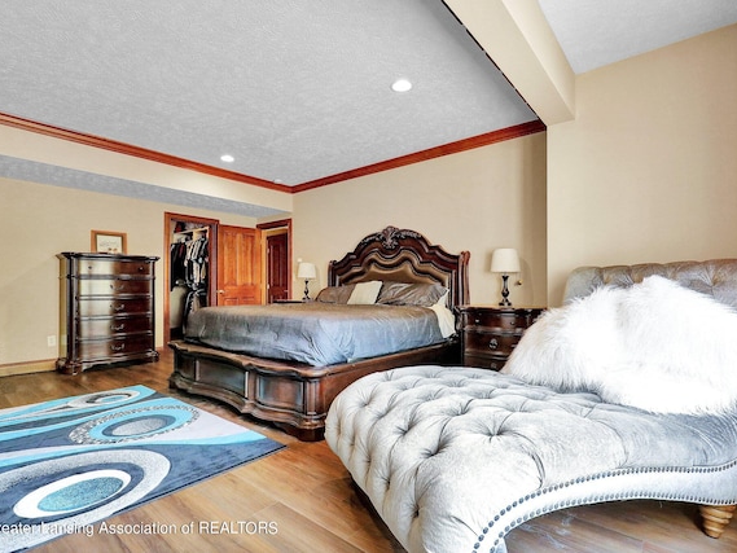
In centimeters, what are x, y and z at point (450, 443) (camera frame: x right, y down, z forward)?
(25, 52, 118)

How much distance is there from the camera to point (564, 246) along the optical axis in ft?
9.81

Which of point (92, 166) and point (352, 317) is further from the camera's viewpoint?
point (92, 166)

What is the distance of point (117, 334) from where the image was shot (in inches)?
175

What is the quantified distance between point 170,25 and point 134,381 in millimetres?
3230

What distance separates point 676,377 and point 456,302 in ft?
8.62

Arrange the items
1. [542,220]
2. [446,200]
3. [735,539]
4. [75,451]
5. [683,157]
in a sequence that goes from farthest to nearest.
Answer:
[446,200]
[542,220]
[683,157]
[75,451]
[735,539]

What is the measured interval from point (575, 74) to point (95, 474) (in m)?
4.05

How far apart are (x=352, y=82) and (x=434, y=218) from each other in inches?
76.2

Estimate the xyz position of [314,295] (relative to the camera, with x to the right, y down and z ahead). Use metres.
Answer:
(-0.84, 0.30, 5.74)

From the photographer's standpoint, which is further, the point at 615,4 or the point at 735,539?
the point at 615,4

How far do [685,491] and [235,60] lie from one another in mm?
3277

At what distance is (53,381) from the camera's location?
12.5ft

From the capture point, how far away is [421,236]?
447 centimetres

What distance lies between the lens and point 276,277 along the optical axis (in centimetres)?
652

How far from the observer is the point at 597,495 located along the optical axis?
3.98 feet

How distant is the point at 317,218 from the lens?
5667mm

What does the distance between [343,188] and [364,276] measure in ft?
4.43

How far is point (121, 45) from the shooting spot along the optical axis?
2398 mm

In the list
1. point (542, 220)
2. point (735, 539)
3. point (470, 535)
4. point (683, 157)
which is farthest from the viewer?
point (542, 220)

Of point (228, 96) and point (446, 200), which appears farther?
point (446, 200)

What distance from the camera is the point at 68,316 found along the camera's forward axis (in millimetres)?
4168

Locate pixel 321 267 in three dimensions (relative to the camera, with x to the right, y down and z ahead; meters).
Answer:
(-0.71, -0.14, 5.61)
